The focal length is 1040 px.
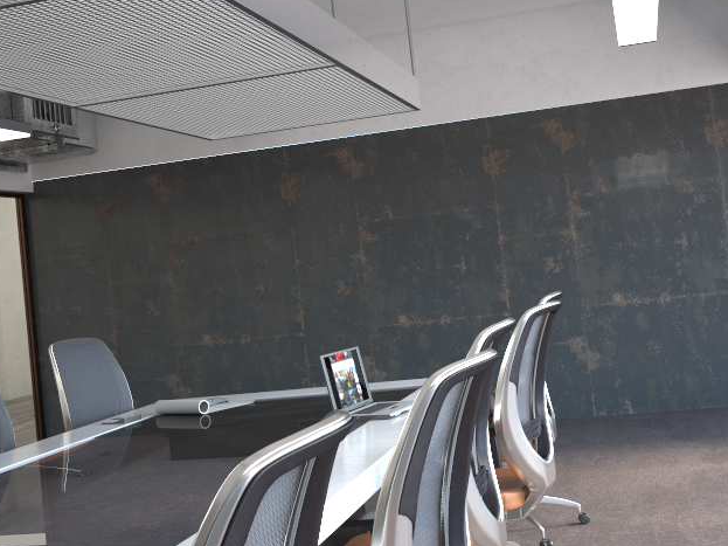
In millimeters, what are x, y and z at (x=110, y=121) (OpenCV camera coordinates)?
(-2321, -1393, 9497)

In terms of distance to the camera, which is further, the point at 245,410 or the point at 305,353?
the point at 305,353

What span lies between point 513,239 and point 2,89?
5.02 m

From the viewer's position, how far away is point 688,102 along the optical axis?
815 centimetres

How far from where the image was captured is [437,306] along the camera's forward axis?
874cm

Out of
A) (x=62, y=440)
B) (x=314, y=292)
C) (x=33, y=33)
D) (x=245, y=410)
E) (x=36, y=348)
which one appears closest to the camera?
(x=33, y=33)

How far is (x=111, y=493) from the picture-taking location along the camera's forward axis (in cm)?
336

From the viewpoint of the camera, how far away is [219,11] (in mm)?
3573

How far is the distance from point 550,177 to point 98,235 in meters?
4.14

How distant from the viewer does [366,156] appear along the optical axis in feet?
29.1

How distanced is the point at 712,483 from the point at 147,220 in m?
5.60

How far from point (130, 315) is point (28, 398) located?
3.92ft

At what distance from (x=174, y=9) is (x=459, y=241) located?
5413 mm

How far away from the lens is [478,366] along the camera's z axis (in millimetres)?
2100

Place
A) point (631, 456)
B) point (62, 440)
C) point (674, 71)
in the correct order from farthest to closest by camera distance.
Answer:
1. point (674, 71)
2. point (631, 456)
3. point (62, 440)

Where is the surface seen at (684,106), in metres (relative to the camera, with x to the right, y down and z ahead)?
(2.56, -1.33, 8.16)

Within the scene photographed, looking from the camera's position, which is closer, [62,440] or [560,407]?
[62,440]

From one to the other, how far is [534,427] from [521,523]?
139 cm

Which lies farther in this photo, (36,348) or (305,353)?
(36,348)

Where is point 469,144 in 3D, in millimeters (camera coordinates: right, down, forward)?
(883, -1079, 8630)

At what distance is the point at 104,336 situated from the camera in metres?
9.56

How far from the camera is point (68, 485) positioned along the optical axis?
3.61 metres

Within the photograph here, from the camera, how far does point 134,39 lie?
385 cm
